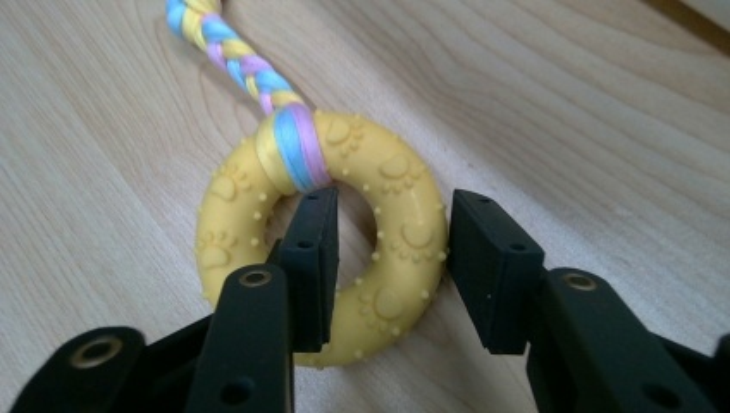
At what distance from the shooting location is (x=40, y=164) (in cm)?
13.2

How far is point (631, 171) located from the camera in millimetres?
111

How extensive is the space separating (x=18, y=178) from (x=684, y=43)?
0.229 metres

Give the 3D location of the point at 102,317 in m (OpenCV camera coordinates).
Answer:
(-0.083, 0.035, 0.117)

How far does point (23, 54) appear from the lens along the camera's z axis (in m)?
0.144

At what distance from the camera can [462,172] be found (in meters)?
0.116

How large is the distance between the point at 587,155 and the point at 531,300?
65 mm

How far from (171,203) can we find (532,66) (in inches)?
5.02

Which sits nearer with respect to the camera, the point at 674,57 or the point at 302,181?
the point at 302,181

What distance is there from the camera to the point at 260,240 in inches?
3.83

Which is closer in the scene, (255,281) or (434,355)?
(255,281)

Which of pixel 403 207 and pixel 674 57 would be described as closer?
pixel 403 207

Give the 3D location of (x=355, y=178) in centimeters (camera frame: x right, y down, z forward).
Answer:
(-0.2, -0.7, 9.4)

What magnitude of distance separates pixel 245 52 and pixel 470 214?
0.261 ft

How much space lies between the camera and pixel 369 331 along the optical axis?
3.35 inches

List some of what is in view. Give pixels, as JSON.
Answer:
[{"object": "yellow rubber ring", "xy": [233, 226]}, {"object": "braided pastel rope", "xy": [231, 57]}]

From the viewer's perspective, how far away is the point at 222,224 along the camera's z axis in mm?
93

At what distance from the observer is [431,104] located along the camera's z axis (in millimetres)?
123
